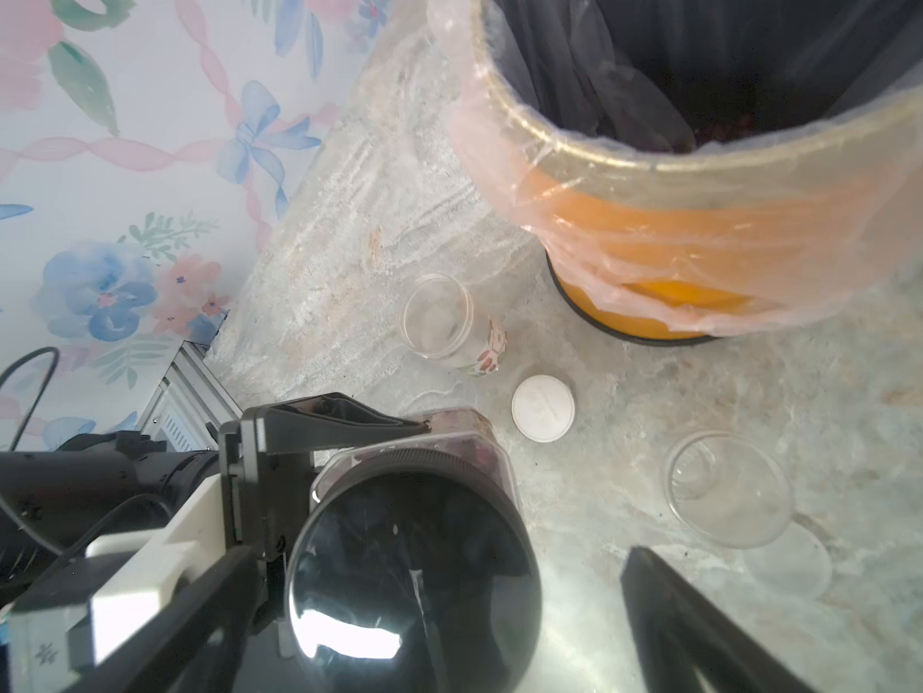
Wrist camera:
- I need the approach-axis distance from the fingertips to the translucent lid.
[1] 0.14 metres
[2] 0.27 metres
- 1
- Could you tell me how far to the left or right the translucent lid is from the fingers?
[1] right 0.27 metres
[2] left 0.27 metres
- 1
